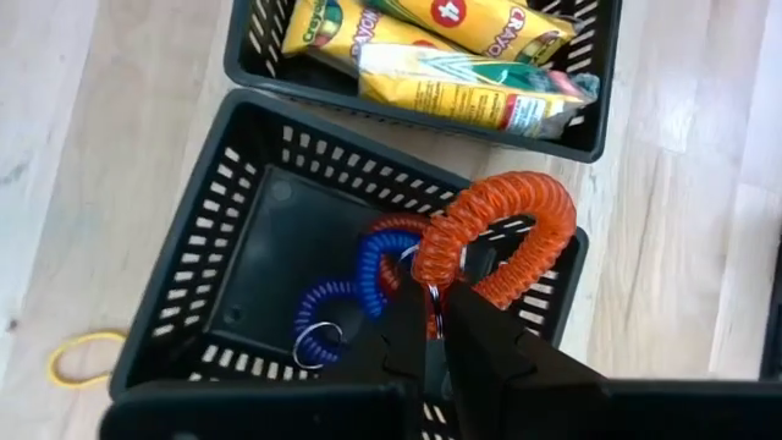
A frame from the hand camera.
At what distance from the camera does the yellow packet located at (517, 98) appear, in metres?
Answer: Approximately 0.157 m.
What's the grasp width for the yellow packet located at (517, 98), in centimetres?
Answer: Approximately 2.6 cm.
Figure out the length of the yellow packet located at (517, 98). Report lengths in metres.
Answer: Approximately 0.088 m.
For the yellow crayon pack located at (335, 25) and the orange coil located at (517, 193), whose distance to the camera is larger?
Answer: The yellow crayon pack.
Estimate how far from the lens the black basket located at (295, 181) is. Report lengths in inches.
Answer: Approximately 7.5 in.
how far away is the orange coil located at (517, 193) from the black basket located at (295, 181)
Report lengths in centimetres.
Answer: Approximately 12.3 cm.
